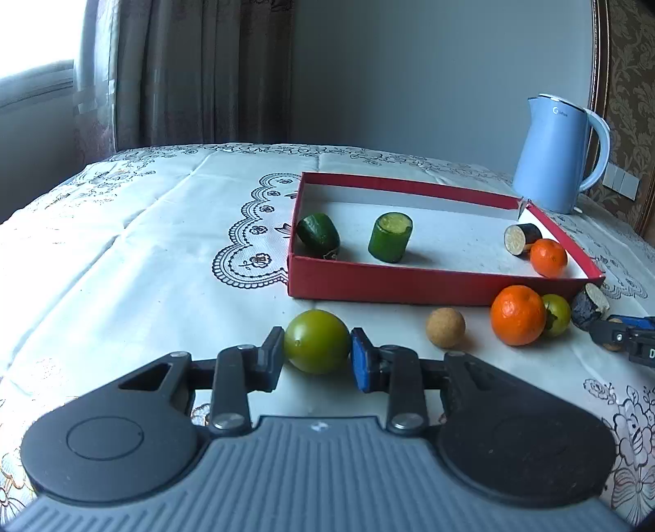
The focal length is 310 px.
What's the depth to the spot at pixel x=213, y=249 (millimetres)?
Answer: 260 millimetres
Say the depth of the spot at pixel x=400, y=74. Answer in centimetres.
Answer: 103.1 centimetres
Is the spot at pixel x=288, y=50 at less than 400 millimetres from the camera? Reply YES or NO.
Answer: NO
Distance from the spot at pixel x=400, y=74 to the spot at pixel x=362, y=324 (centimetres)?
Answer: 118.4 centimetres
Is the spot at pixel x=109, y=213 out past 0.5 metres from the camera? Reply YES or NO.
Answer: NO
